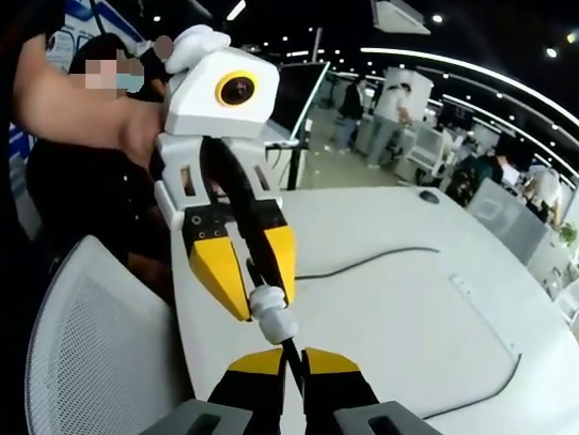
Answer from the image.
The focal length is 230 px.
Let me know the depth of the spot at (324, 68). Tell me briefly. Roughly 48.1 centimetres.
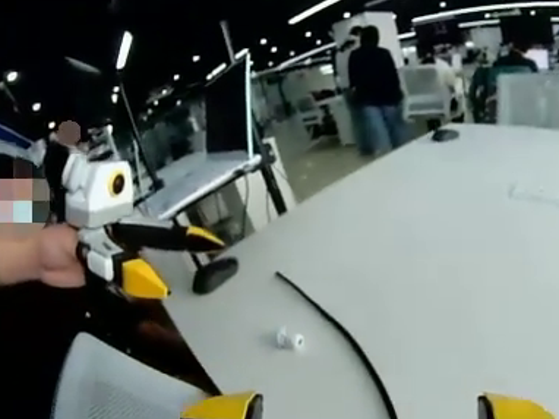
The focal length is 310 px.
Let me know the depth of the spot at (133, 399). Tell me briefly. Roughly 25.2 centimetres.
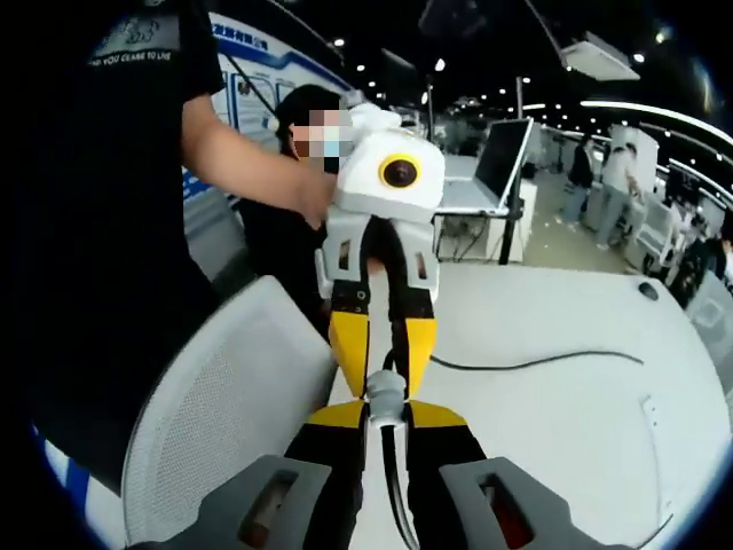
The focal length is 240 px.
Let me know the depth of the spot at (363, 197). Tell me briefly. Roughly 15.8 centimetres.
